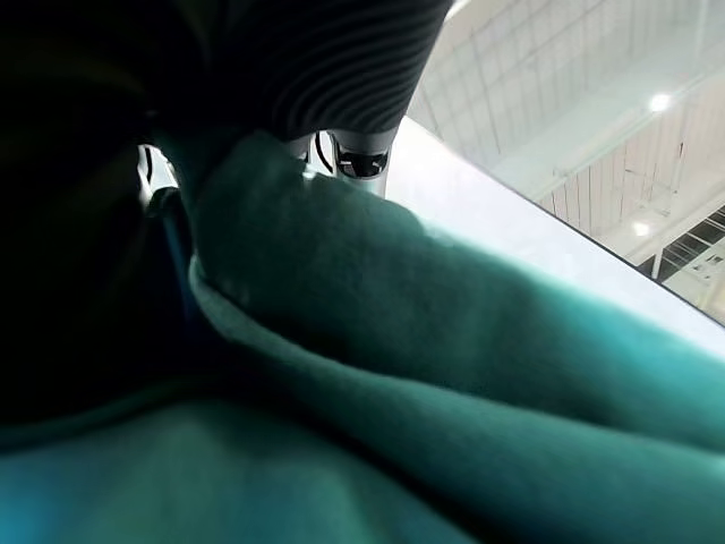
So how far away from us is the surface at (124, 176) in this picture? Reply in plain English. It's 62 millimetres away.
How far into the scene is the surface at (219, 168), counting from the camera? Reply in plain English. It's roughly 76 millimetres from the lens.
What's the straight distance from the surface at (124, 176) over to the surface at (112, 292)? Reply in plain English. Somewhere around 22 millimetres.
Report the depth value at the surface at (306, 169). Reply in plain English. The depth is 80 millimetres.
Less than 40 millimetres from the camera: is that where the surface at (112, 292) is? No
Compute the norm of the vector from the surface at (219, 168) to the surface at (147, 228). Reply in plain English. Around 19 millimetres, point to point.
